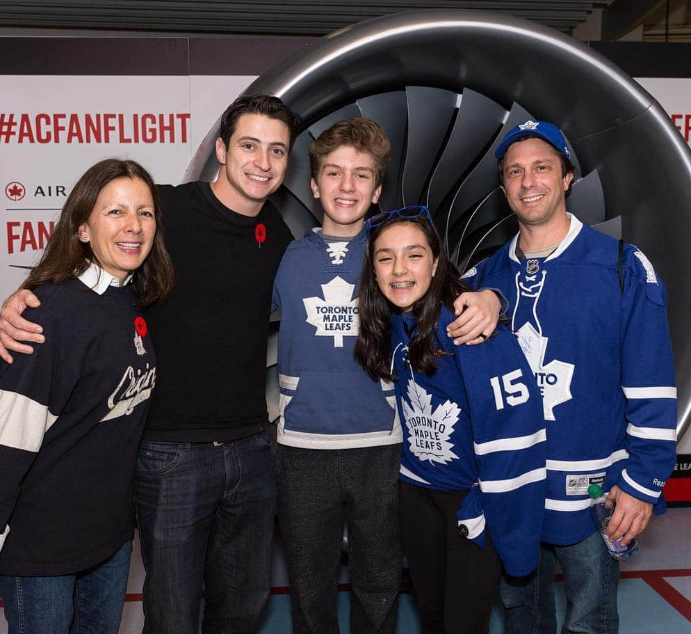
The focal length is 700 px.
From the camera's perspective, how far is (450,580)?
171 cm

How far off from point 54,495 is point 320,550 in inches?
27.8

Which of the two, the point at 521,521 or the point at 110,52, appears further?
the point at 110,52

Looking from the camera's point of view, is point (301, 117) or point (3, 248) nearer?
point (301, 117)

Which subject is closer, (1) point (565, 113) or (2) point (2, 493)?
(2) point (2, 493)

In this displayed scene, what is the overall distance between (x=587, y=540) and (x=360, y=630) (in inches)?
25.7

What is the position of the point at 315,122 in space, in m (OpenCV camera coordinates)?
(-0.10, -0.63, 2.31)

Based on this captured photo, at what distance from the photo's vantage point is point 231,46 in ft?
10.1

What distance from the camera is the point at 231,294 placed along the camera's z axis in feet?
6.01

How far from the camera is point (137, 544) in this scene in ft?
11.1

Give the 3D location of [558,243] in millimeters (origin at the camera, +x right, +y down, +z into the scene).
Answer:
(551, -191, 1819)

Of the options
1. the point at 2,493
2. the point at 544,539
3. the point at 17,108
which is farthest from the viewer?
the point at 17,108

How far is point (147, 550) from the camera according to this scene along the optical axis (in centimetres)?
179

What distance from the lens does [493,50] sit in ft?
6.97

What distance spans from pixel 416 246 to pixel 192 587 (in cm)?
104

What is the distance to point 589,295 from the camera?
5.61 feet

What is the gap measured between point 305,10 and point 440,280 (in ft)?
10.9

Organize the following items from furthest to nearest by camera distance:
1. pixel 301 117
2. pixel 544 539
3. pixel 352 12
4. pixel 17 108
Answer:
pixel 352 12
pixel 17 108
pixel 301 117
pixel 544 539

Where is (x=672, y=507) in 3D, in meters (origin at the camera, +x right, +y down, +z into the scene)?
(1.76, 1.02, 3.76)

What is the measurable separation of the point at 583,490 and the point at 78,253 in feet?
4.32

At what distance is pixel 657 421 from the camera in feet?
5.51

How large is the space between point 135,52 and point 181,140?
0.41 m

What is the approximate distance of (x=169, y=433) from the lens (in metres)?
1.77
